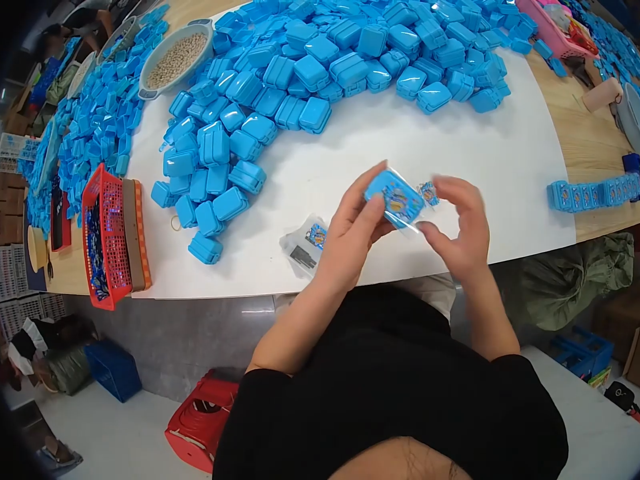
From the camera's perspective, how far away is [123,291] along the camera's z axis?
39.4cm

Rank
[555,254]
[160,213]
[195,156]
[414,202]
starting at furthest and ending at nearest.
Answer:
[555,254]
[160,213]
[195,156]
[414,202]

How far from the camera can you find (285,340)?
306 mm

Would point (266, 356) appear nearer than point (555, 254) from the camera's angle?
Yes

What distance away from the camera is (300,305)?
0.293m

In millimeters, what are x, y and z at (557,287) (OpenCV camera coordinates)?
(791, 165, 523)

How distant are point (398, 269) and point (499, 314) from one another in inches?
7.16

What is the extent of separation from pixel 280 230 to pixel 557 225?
57.1cm

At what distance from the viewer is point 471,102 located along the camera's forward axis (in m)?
0.350

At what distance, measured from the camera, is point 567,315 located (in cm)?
51.4

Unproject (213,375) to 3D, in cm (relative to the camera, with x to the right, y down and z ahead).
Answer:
(-66.4, 80.9, 121.7)

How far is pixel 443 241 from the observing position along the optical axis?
0.813 ft

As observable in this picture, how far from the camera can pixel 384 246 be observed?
1.281ft

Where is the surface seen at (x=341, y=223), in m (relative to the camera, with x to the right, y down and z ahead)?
(0.023, -0.018, 0.266)

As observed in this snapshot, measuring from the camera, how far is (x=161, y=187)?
1.394ft

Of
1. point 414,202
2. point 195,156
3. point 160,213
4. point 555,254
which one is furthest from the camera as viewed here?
point 555,254

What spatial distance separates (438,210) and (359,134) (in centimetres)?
19.2

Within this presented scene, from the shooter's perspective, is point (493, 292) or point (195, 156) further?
point (195, 156)

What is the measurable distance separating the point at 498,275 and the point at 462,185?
0.725 metres

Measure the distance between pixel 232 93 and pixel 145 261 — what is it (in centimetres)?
41.2

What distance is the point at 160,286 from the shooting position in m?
0.485

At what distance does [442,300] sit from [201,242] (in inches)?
20.66

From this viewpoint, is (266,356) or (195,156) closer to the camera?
(266,356)
